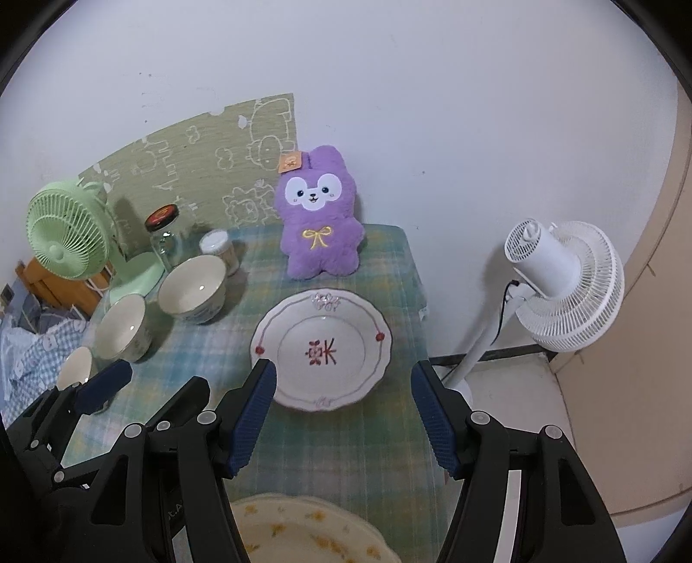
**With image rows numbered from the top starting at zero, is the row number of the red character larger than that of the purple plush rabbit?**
Yes.

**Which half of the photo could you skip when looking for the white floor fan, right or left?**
Left.

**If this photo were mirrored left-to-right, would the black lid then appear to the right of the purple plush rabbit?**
Yes.

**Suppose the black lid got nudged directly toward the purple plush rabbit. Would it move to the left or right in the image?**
Right.

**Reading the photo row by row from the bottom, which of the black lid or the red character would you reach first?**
The red character.

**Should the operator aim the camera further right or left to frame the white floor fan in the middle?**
Right.

